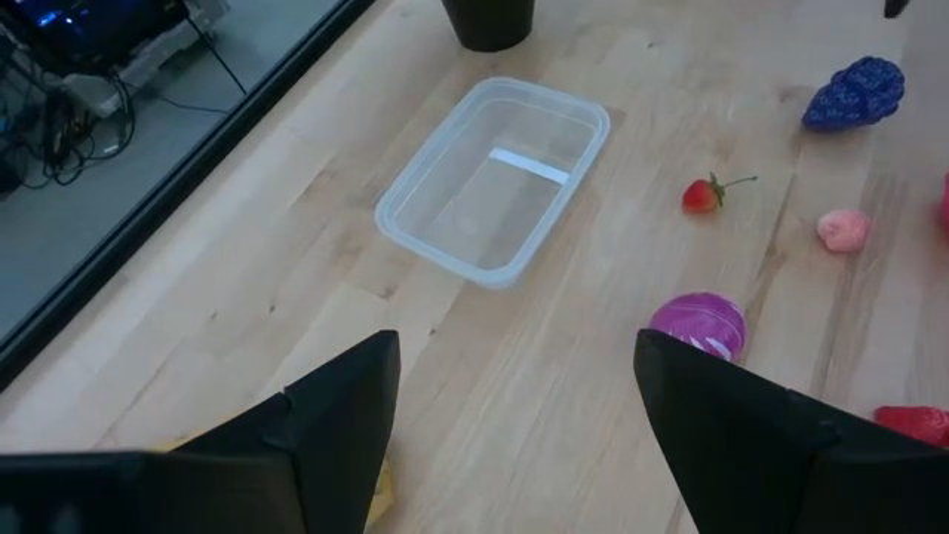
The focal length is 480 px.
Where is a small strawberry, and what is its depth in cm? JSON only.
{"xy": [703, 198], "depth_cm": 35.5}
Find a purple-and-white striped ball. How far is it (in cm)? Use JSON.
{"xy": [700, 318], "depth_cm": 28.2}
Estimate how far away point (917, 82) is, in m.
0.393
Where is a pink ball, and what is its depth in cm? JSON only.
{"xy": [845, 223], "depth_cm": 31.8}
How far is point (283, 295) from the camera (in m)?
0.393
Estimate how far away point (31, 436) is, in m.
0.368
